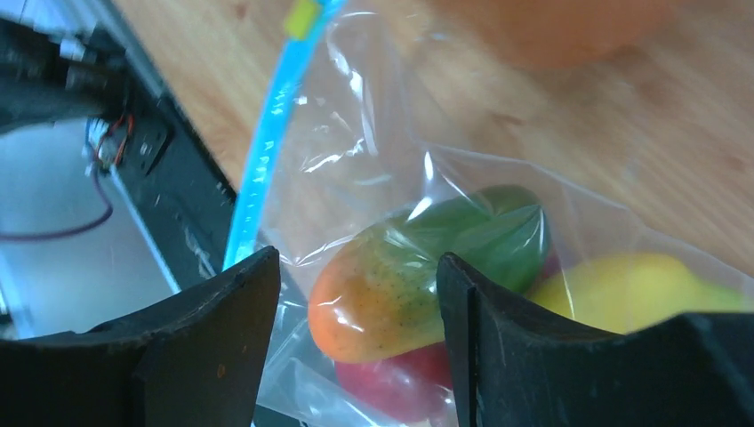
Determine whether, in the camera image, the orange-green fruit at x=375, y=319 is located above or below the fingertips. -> Below.
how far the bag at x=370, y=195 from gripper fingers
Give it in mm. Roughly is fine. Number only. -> 135
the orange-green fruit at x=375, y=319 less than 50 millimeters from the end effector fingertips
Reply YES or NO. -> YES.
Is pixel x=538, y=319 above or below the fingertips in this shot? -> Below.
